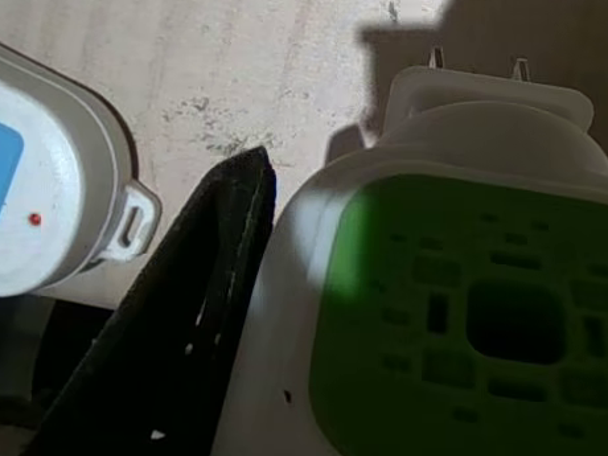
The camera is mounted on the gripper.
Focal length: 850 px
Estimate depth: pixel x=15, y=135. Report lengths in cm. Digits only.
20.3
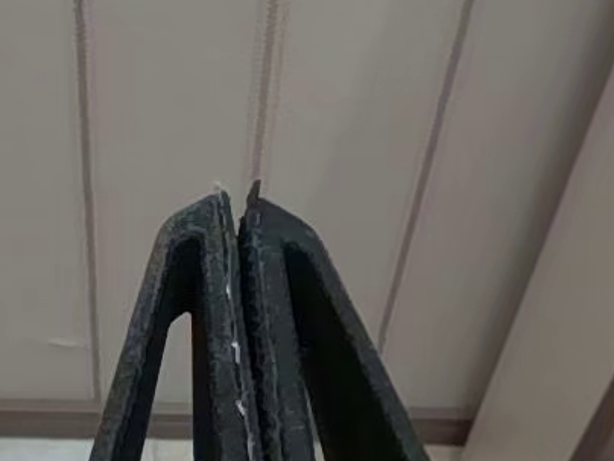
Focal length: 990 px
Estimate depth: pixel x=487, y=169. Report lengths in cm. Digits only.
75.3
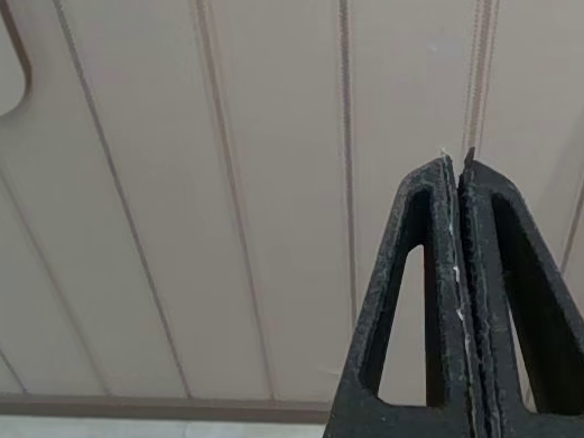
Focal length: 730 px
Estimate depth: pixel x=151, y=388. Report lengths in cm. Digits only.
112.9
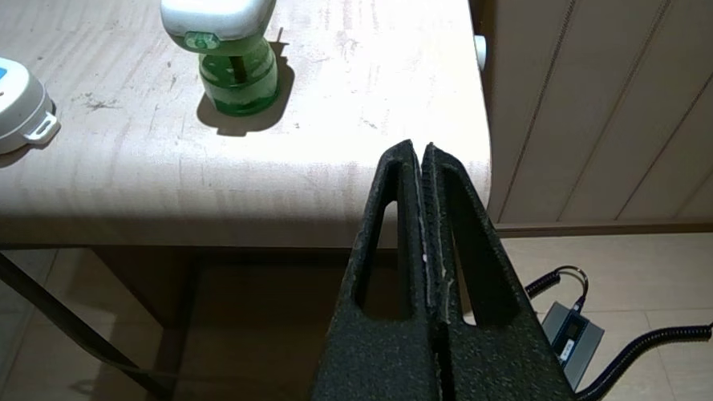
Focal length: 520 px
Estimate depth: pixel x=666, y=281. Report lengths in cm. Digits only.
110.6
